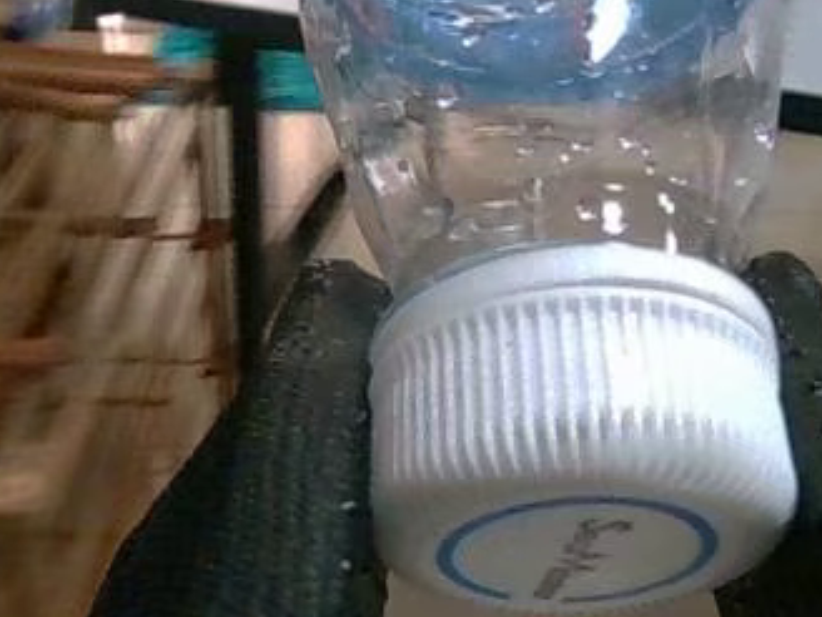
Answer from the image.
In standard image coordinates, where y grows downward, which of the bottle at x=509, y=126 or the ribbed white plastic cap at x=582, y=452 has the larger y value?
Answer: the ribbed white plastic cap
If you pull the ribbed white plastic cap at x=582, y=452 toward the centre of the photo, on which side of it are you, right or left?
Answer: left
